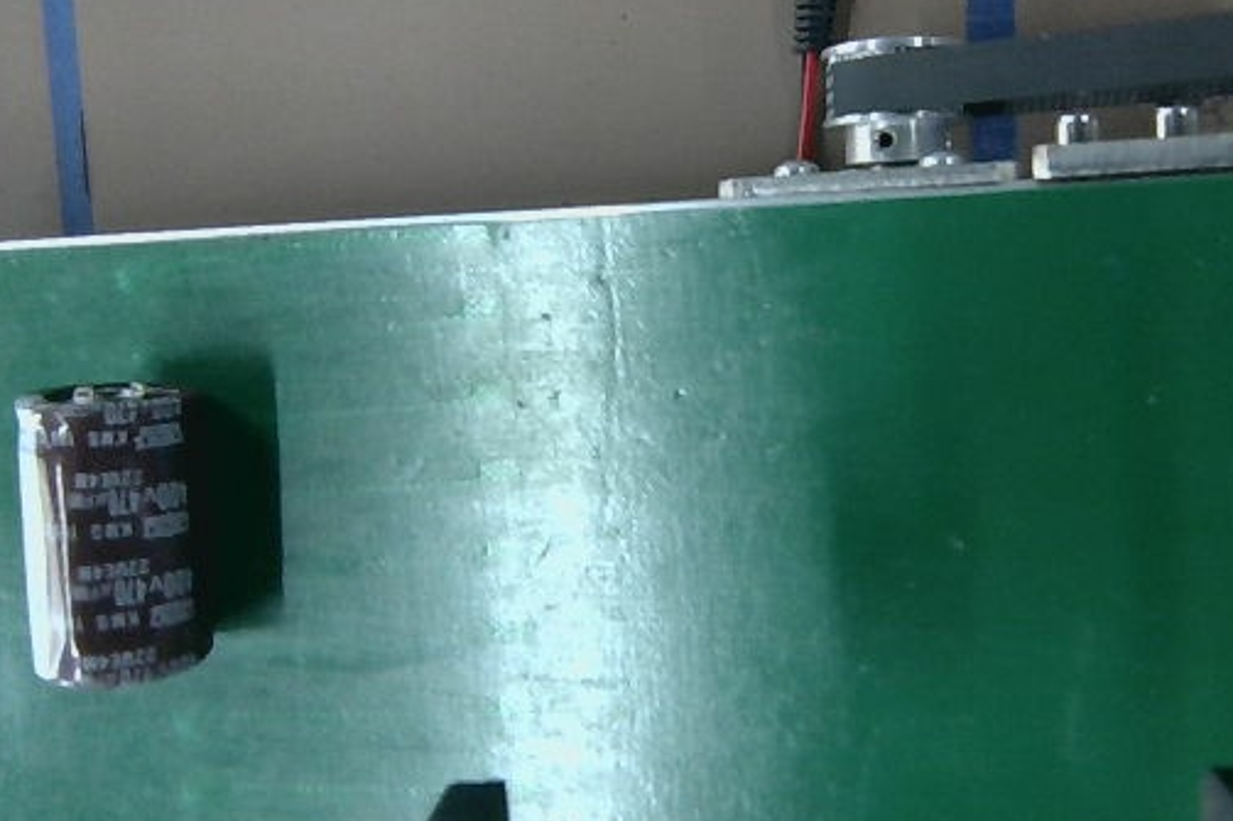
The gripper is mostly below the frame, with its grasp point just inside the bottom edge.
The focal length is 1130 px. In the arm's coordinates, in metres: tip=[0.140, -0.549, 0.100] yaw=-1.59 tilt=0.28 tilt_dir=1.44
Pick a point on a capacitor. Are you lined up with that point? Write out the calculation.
Capacitor: at (116, 599)
Going straight down, the gripper lands at: (889, 714)
Gap right in the picture ≈ -0.139 m
Gap up in the picture ≈ 0.017 m
Picture right, in the arm's axes = (cos(yaw), sin(yaw)) = (cos(-1.59), sin(-1.59)) = (-0.019, -1.000)
Picture up, in the arm's axes = (-sin(yaw), cos(yaw)) = (1.000, -0.019)
Move = gap right · picture right + gap up · picture up = -0.139 · (-0.019, -1.000) + 0.017 · (1.000, -0.019) = (0.020, 0.139) m
Target = tip + move = (0.140, -0.549) + (0.020, 0.139) = (0.160, -0.410) m
Length of the move = √(0.020² + 0.139²) = 0.140 m
Lined up (within 0.02 m)? 0.140 ≥ 0.02, so no
